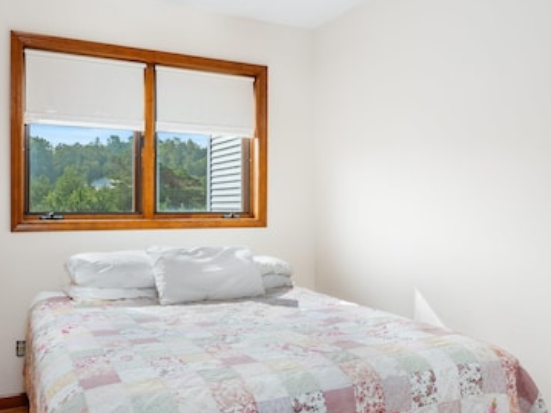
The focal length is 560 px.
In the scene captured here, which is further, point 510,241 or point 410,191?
point 410,191

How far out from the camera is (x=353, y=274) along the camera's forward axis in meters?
3.92

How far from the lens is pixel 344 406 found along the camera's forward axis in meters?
1.72

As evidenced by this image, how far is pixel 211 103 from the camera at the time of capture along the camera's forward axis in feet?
13.2

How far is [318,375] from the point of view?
1.77 meters

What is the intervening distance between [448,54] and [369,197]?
1076 mm

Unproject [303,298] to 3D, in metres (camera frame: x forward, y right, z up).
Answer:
(3.10, 0.15, -0.51)

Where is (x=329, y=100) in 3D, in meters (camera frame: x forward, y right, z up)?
(4.22, 0.40, 0.79)

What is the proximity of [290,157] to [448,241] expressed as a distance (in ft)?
5.19

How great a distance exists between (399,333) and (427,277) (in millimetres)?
1123

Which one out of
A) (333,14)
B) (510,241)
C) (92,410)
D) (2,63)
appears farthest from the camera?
(333,14)

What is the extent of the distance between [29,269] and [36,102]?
1.02m

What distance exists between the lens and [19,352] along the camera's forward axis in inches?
133

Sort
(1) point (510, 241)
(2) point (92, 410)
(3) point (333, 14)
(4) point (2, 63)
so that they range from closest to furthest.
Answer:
1. (2) point (92, 410)
2. (1) point (510, 241)
3. (4) point (2, 63)
4. (3) point (333, 14)

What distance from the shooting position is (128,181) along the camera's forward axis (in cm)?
383

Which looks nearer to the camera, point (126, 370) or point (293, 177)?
point (126, 370)

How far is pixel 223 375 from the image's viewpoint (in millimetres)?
1734

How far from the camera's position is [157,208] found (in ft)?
12.8

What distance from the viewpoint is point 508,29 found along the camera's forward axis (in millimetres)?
2752

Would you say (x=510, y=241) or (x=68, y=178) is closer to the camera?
(x=510, y=241)

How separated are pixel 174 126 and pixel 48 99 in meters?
0.81

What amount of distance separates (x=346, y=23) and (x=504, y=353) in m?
2.71

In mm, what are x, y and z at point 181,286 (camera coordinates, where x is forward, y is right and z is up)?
(2983, -494, -424)
